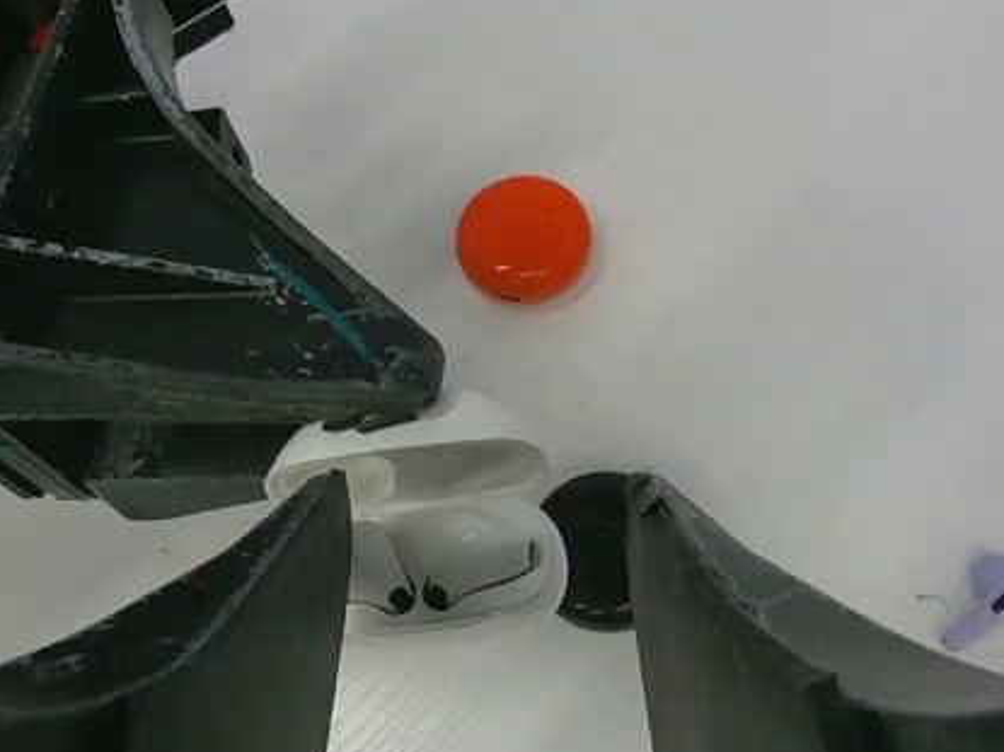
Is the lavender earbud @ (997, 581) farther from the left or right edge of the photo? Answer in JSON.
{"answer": "left"}

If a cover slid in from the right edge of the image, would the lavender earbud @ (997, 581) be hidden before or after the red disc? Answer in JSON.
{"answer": "before"}

